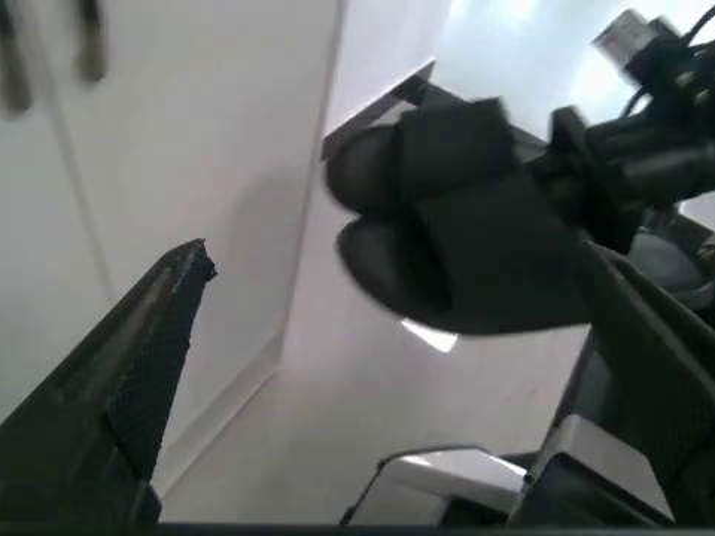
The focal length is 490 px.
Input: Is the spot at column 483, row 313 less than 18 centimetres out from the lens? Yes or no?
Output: no
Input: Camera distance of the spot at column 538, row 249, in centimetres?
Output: 30.5 centimetres
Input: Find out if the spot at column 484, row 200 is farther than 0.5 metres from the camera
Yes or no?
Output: no
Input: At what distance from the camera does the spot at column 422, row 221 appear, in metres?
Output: 0.321 metres
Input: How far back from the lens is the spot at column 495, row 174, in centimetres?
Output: 33.0 centimetres
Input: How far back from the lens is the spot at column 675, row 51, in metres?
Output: 0.255 metres
